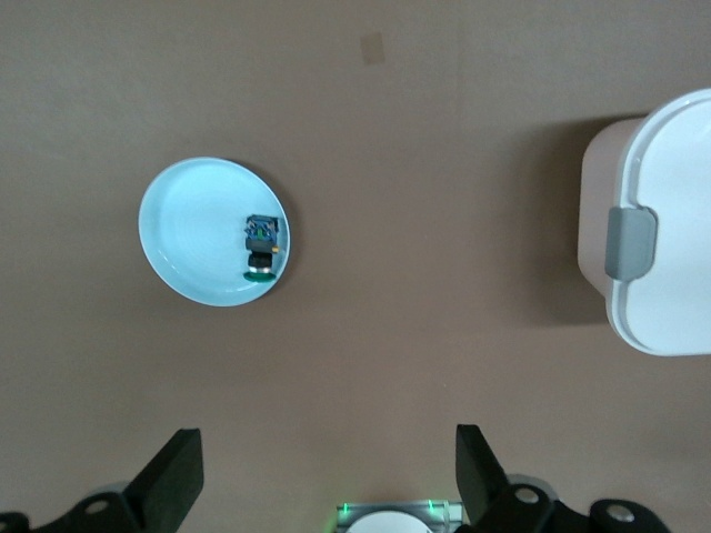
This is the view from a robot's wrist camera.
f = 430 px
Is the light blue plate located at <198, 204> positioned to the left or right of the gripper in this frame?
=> left
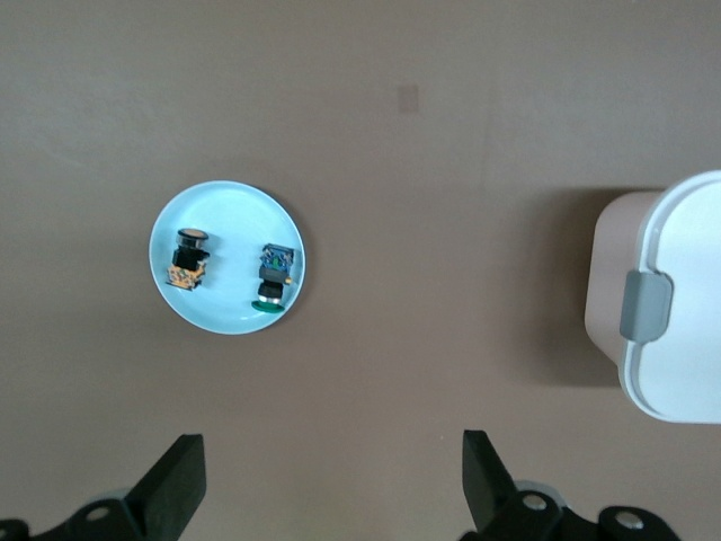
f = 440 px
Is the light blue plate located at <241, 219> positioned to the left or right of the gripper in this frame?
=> left
